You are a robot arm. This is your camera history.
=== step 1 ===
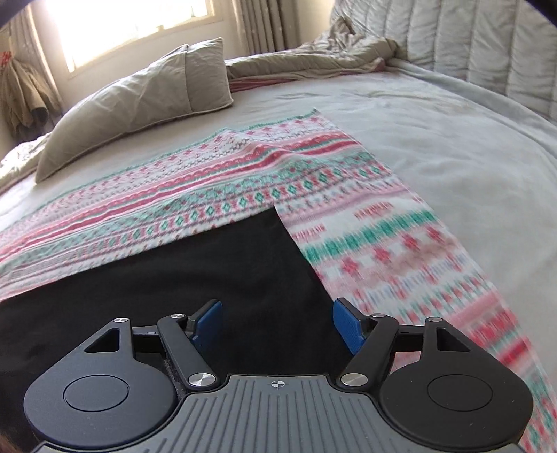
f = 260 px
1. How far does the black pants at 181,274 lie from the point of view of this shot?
7.9 inches.
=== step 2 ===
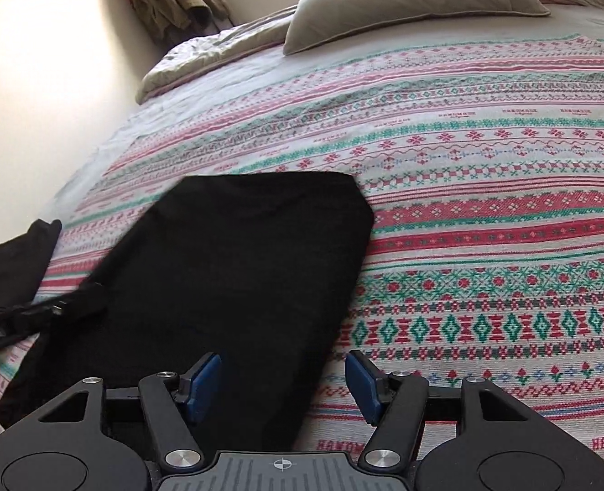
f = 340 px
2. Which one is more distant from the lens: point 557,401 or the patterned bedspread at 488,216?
The patterned bedspread at 488,216.
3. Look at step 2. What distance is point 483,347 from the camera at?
6.0 inches.
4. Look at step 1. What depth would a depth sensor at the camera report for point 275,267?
7.6 inches.
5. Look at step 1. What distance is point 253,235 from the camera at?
8.7 inches.
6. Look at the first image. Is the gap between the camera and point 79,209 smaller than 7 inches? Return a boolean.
False
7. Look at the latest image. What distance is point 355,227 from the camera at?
9.3 inches.
